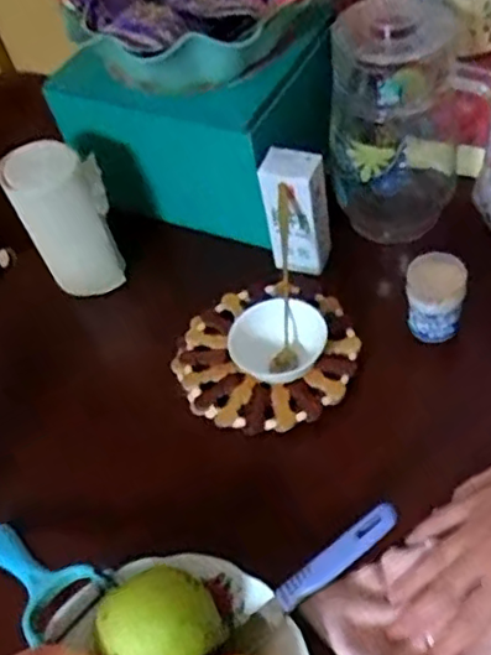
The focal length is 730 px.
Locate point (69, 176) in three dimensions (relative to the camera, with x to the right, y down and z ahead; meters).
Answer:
(-0.154, -0.133, 0.689)

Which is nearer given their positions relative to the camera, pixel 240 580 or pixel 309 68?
pixel 240 580

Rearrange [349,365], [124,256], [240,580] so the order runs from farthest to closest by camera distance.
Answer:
[124,256]
[349,365]
[240,580]

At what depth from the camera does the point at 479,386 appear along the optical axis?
0.669 metres

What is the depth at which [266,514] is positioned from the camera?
619 millimetres

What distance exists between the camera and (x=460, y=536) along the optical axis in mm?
499

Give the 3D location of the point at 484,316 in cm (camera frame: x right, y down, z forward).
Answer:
(23.8, -1.1, 70.9)

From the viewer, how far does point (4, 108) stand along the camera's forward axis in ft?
3.104

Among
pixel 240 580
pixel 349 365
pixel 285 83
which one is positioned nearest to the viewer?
pixel 240 580

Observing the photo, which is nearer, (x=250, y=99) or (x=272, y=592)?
(x=272, y=592)

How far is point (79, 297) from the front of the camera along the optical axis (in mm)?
795

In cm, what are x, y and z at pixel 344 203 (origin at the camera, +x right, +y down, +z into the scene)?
(10.1, -12.4, 74.3)

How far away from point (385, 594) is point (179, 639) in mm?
157

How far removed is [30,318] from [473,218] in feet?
1.533

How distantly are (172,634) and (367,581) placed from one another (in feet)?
0.514

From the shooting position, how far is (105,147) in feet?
2.586

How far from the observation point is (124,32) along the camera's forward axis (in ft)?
2.150

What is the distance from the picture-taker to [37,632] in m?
0.509

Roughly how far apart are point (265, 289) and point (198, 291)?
4.59 inches

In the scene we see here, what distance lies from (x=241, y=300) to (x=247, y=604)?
30.8cm

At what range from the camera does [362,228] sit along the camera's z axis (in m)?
0.763

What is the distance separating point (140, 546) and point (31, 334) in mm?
285

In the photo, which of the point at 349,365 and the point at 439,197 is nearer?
the point at 349,365
